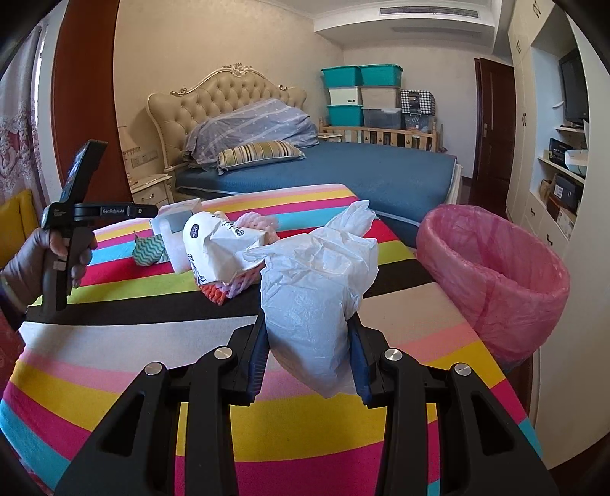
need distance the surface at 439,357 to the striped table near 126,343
284 mm

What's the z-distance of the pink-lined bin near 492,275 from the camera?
169 mm

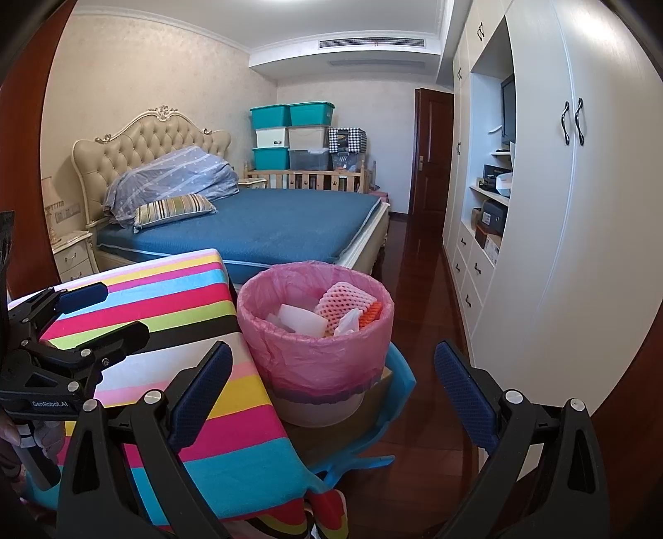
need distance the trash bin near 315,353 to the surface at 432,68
4146 mm

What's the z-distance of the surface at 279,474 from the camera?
169 mm

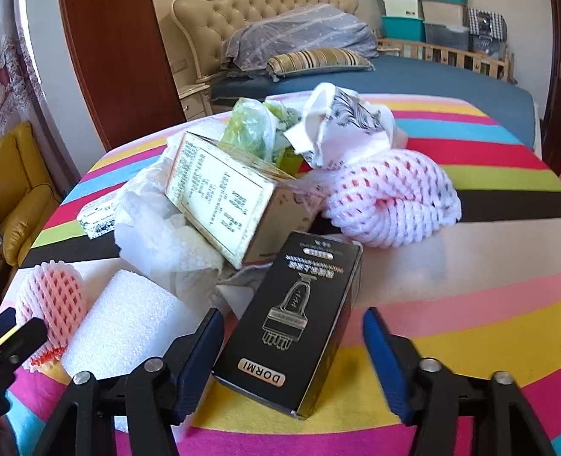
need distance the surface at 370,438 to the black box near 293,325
68 mm

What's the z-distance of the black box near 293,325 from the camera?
104 mm

